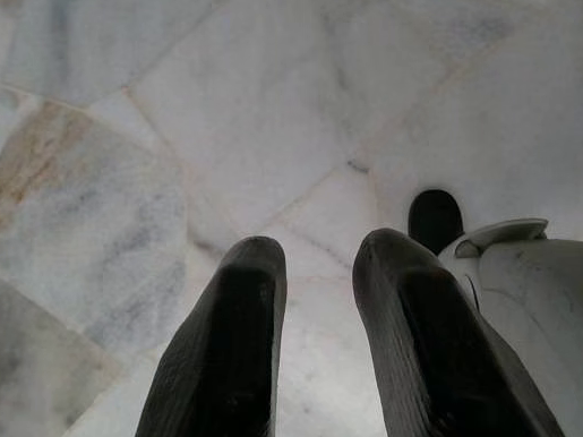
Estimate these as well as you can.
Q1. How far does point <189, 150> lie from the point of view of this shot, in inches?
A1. Roughly 27.9 inches.

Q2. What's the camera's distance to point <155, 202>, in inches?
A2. That's 28.4 inches.

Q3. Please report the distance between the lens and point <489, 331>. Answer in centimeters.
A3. It's 7.0 centimeters away.

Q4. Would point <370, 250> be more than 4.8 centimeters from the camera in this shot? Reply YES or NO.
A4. YES

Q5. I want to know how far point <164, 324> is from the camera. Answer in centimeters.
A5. Close to 72.3 centimeters.

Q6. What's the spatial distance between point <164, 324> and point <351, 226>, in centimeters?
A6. The distance is about 32.8 centimeters.

